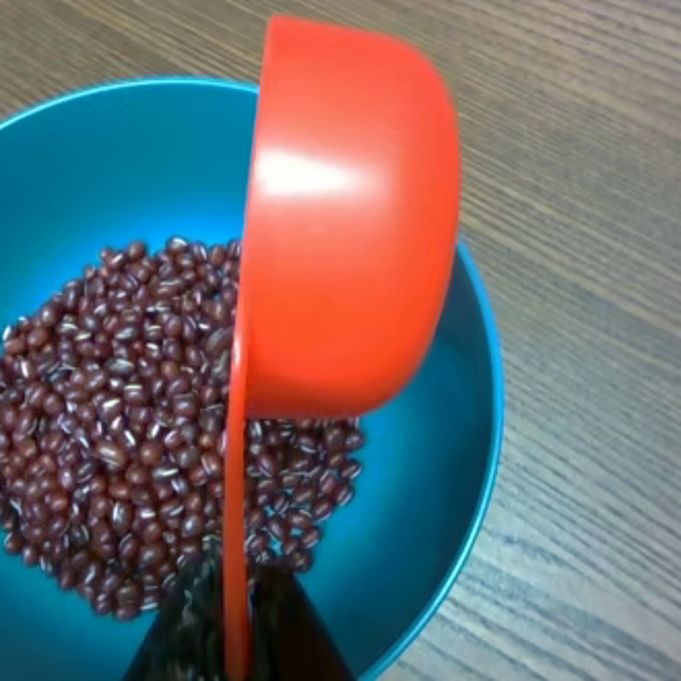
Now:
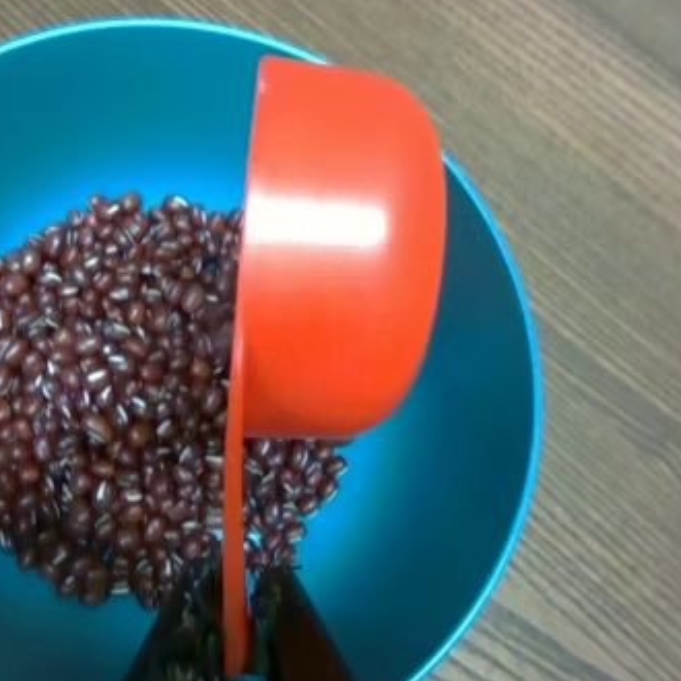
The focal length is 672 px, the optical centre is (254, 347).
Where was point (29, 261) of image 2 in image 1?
[47, 315]
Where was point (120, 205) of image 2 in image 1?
[125, 253]
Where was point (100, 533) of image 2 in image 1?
[123, 551]
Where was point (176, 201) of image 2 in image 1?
[177, 241]
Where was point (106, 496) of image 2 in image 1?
[122, 515]
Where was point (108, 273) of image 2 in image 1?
[115, 316]
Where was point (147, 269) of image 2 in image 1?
[151, 307]
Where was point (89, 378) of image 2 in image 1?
[103, 410]
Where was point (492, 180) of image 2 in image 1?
[526, 163]
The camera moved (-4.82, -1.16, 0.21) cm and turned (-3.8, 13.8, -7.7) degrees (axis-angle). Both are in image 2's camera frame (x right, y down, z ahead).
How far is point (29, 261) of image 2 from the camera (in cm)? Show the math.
Same point in image 1: (47, 315)
Lens distortion: small
Without the rotation = (47, 315) rotated by (3.8, -13.8, 7.7) degrees = (-140, 221)
Parallax in x = -140 − 29 = -169 px
Pixels from centre = -140 − 254 = -394 px
Depth = (focal length × move right − pixels from centre × move ahead) ÷ parallax = (672 × (-4.82) − (-394) × 0.21) ÷ (-169) = (-3239.04 − (-82.74)) ÷ (-169) = -3156.3 ÷ (-169) = 18.7 cm
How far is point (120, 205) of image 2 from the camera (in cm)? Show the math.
Same point in image 1: (125, 253)
Lens distortion: small
Without the rotation = (125, 253) rotated by (3.8, -13.8, 7.7) degrees = (-38, 168)
Parallax in x = -38 − 120 = -158 px
Pixels from centre = -38 − 254 = -292 px
Depth = (focal length × move right − pixels from centre × move ahead) ÷ parallax = (672 × (-4.82) − (-292) × 0.21) ÷ (-158) = (-3239.04 − (-61.32)) ÷ (-158) = -3177.72 ÷ (-158) = 20.1 cm
